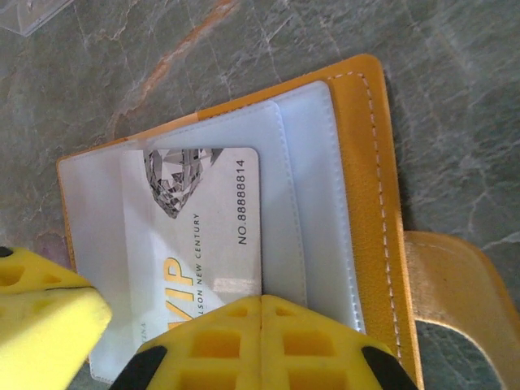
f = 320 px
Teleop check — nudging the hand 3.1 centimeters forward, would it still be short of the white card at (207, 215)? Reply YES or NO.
NO.
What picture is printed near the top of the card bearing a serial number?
A faceted diamond
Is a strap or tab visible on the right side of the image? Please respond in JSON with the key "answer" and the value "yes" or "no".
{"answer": "yes"}
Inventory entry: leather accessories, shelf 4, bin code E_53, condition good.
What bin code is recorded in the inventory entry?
E_53
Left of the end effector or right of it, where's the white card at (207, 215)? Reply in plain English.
Easy: left.
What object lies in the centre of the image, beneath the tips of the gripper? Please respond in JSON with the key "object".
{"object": "card holder with a card inside"}
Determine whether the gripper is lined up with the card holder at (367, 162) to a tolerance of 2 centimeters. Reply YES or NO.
NO.
